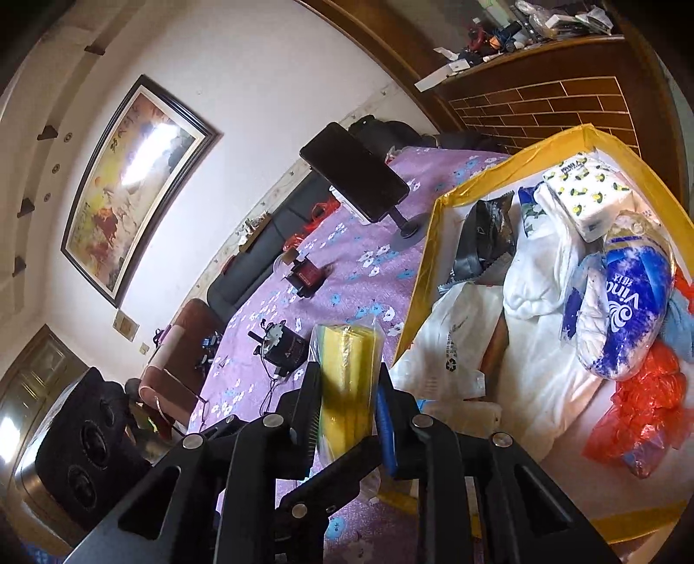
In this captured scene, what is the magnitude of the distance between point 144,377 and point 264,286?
110.6 centimetres

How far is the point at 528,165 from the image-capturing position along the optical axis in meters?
0.209

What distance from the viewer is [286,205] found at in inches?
63.78

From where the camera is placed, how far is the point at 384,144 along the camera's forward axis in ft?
4.600

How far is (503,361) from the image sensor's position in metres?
0.144

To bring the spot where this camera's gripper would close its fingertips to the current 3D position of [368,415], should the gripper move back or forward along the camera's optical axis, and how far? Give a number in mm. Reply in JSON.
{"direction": "back", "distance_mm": 25}

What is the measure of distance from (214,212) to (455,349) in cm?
200.3

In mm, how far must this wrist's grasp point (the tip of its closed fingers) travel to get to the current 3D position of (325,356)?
25

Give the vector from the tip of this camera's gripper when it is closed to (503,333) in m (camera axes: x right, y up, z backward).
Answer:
(0.106, 0.014, -0.025)

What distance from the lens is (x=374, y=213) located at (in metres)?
0.353

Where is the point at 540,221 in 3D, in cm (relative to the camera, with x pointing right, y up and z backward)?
(15.8, 6.3, -16.3)

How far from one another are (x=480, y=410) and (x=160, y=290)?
2.474 m

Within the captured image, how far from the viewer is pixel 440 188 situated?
0.388 meters

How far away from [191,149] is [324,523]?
2.091 meters

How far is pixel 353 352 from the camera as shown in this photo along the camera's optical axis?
100mm

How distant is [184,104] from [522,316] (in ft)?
7.230

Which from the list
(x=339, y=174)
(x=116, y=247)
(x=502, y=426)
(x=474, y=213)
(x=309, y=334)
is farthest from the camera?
(x=116, y=247)

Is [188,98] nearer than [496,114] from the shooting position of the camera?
No

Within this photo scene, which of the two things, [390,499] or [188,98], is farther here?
[188,98]

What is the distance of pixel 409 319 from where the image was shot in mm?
214

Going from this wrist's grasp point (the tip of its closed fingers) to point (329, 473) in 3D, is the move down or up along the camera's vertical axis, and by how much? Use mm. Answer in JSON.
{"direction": "down", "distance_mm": 34}

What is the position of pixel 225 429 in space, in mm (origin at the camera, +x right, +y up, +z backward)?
(-70, -78, -135)

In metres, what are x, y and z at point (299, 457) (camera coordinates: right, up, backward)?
(-0.013, -0.046, -0.068)

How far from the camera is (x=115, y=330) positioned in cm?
201.6

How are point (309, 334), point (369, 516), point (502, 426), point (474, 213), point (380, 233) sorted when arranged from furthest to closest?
point (380, 233) > point (309, 334) > point (474, 213) > point (369, 516) > point (502, 426)

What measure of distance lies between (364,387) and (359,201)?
0.304 meters

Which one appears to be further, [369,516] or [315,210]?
[315,210]
